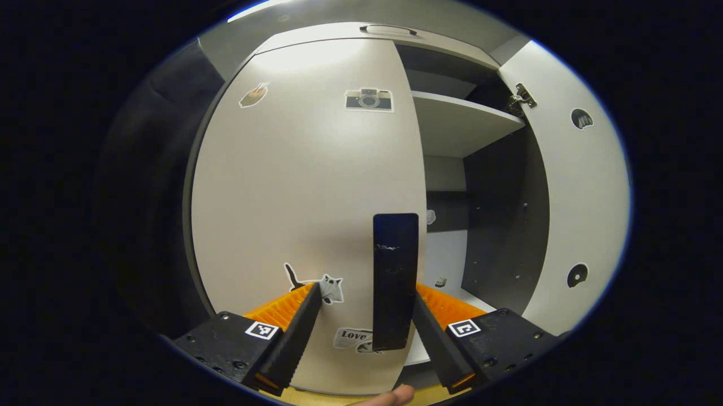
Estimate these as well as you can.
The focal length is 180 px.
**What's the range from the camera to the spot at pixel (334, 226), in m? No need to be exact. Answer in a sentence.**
The spot at pixel (334, 226) has a depth from the camera of 0.14 m.

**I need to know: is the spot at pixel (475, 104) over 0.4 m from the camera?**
No

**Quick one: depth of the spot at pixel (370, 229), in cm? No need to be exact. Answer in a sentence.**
Seen from the camera, the spot at pixel (370, 229) lies at a depth of 14 cm.

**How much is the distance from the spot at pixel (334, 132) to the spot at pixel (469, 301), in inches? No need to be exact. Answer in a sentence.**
The spot at pixel (334, 132) and the spot at pixel (469, 301) sit about 20 in from each other.

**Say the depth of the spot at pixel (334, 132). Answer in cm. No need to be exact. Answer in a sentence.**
The depth of the spot at pixel (334, 132) is 15 cm.

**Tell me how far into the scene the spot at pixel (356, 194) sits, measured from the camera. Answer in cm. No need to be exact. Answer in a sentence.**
The depth of the spot at pixel (356, 194) is 14 cm.

